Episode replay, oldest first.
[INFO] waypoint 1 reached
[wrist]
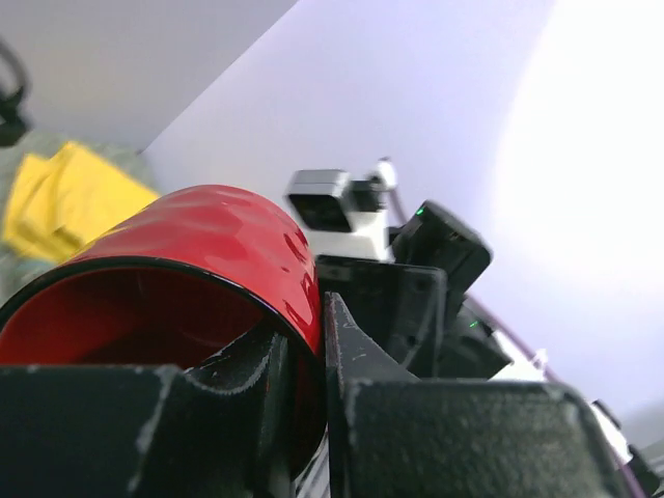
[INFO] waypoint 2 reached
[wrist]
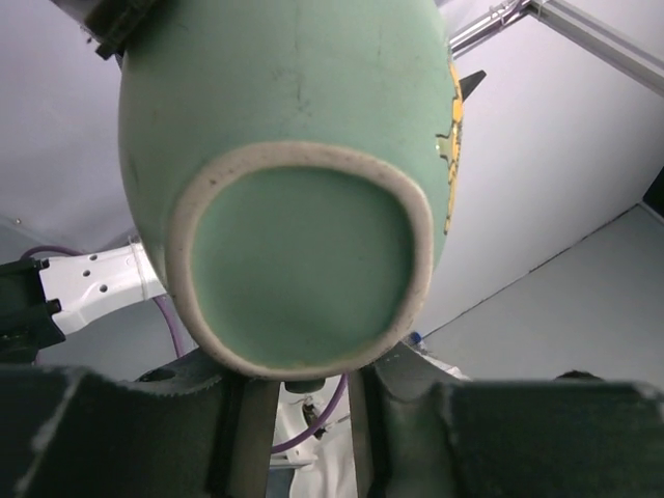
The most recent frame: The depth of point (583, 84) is 1191 millimetres.
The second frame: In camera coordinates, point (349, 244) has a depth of 62 millimetres.
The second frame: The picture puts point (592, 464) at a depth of 29 millimetres.
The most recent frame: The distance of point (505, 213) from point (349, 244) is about 1743 millimetres.
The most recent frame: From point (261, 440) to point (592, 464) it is 108 millimetres.
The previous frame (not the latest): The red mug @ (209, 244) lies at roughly 99 millimetres from the camera.
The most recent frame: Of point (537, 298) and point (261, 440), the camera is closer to point (261, 440).
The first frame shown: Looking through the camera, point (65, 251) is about 517 millimetres away.
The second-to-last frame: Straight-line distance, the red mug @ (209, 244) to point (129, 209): 650 millimetres.
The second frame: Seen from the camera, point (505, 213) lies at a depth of 1646 millimetres.
